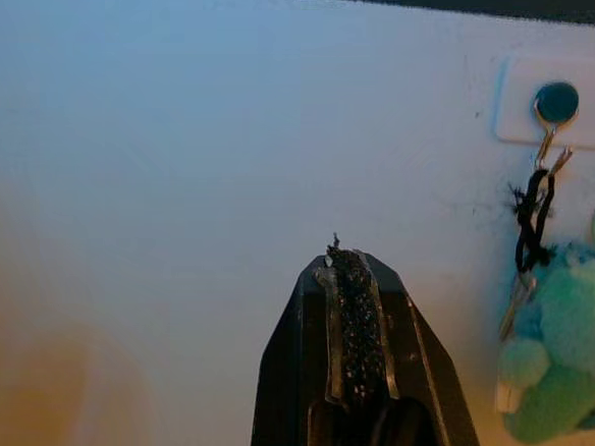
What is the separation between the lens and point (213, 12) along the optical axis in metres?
0.193

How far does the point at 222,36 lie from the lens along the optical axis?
0.195 metres

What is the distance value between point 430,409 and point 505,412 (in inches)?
5.88

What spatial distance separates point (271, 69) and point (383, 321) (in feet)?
0.502

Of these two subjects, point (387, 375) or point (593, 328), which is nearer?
point (387, 375)

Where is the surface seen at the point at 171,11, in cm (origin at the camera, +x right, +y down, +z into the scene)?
(-6.0, -10.0, 19.4)

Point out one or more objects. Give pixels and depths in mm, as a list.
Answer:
- soft teal plush charm (561, 334): 167 mm
- keys (530, 222): 196 mm

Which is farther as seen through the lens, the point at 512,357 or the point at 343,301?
the point at 512,357

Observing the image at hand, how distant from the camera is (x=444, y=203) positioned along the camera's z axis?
19.8 cm

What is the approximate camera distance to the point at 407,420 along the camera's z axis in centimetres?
6.6

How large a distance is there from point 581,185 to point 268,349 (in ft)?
0.611

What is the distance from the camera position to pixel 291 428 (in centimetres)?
6.5

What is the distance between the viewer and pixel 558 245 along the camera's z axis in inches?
7.78

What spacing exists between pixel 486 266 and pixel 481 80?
8.8 centimetres

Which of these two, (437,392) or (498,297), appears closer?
(437,392)

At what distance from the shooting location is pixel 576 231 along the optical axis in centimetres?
19.7

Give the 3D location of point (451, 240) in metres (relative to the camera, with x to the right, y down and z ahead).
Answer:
(0.075, 0.009, 0.200)

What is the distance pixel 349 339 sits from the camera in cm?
7.5
